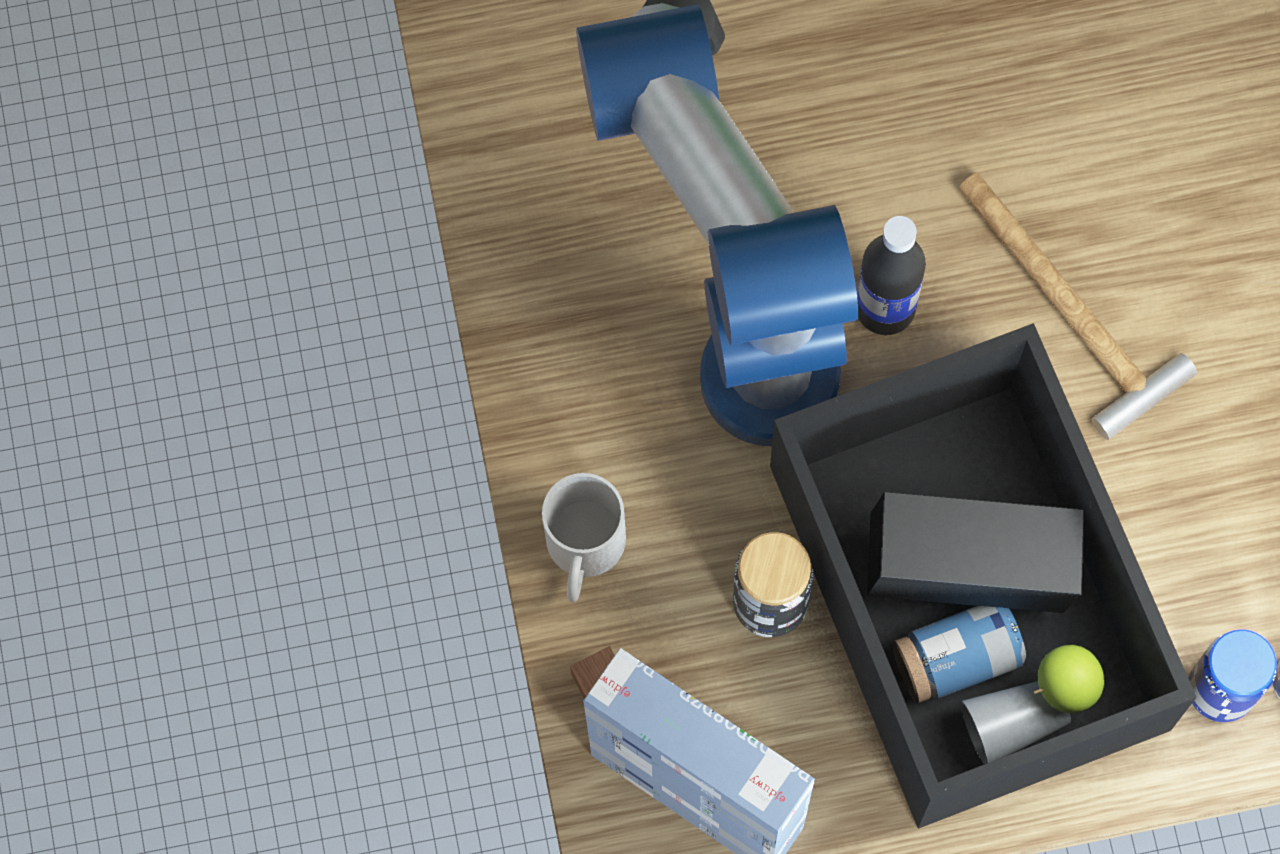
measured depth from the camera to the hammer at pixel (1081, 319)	3.36 m
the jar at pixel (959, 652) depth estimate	3.22 m
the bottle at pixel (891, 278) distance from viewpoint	3.23 m
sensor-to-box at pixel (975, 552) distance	3.18 m
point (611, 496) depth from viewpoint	3.27 m
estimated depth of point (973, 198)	3.40 m
